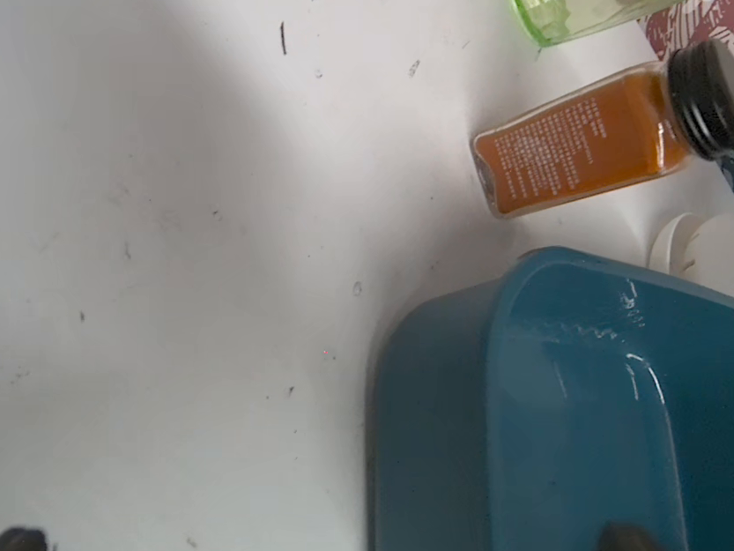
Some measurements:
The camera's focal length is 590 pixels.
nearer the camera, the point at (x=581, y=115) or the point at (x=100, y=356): the point at (x=100, y=356)
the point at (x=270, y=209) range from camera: 21.4cm
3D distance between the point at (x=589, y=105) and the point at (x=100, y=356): 20.8cm
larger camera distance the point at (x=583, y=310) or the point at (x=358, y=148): the point at (x=583, y=310)
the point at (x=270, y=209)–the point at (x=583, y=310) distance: 15.8cm
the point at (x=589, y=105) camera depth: 25.0cm
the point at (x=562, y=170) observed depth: 26.6cm
